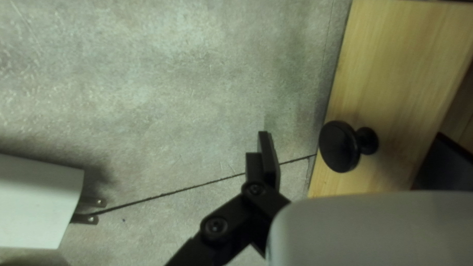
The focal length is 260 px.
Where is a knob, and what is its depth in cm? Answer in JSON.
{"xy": [341, 151], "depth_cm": 16.7}
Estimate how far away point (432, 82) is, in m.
0.126
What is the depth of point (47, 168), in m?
0.130
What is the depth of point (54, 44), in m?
0.116
